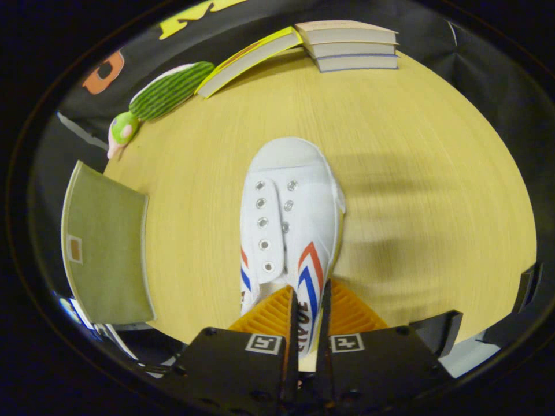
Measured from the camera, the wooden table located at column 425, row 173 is one hundred fifty millimetres away.
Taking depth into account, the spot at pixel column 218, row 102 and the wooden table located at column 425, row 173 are four hundred seventeen millimetres apart.
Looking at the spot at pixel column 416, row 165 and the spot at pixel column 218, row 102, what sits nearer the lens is the spot at pixel column 416, row 165.
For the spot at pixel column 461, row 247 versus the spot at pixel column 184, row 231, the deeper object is the spot at pixel column 184, row 231.
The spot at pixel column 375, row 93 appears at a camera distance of two hundred twelve millimetres.
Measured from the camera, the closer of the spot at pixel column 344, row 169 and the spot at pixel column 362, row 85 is the spot at pixel column 344, row 169.
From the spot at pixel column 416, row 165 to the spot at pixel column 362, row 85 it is two hundred five millimetres.
